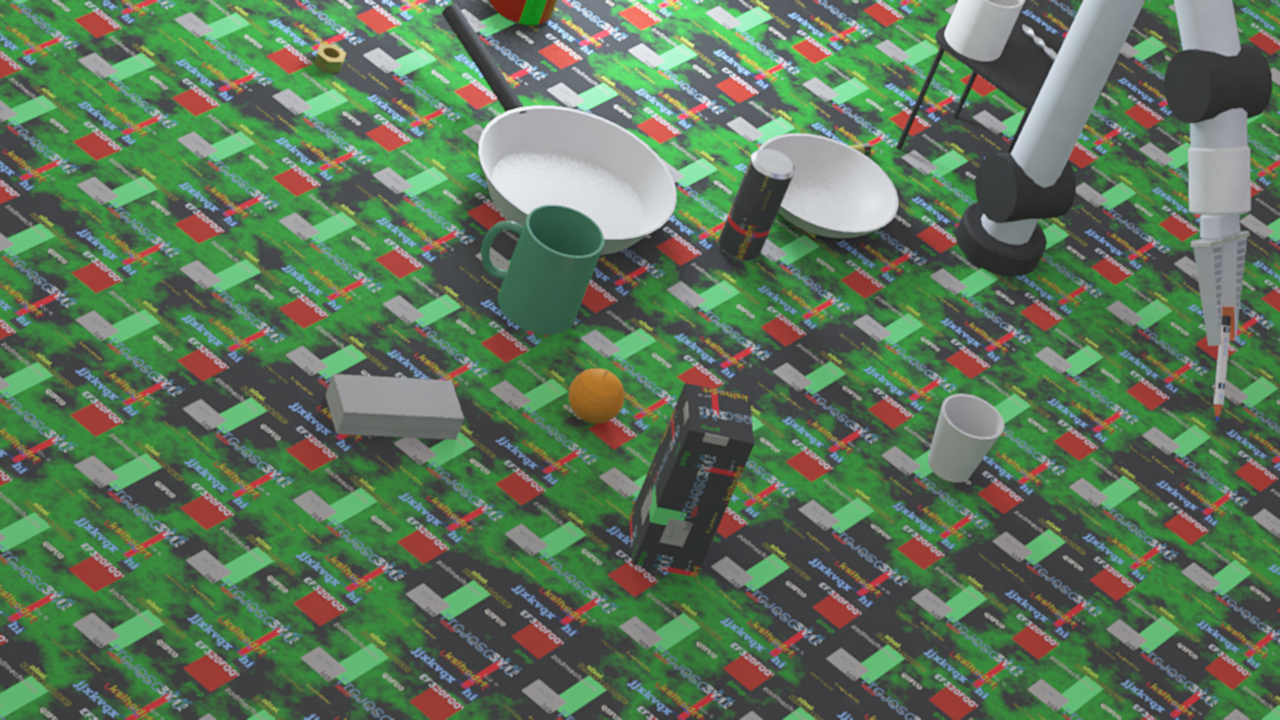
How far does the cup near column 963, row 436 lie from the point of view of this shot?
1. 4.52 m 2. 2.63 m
1
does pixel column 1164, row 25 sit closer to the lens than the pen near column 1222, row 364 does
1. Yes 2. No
2
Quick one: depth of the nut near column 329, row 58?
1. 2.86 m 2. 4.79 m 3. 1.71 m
2
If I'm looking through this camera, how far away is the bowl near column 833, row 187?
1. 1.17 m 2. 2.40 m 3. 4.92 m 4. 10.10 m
3
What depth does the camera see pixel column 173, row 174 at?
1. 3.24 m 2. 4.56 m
2
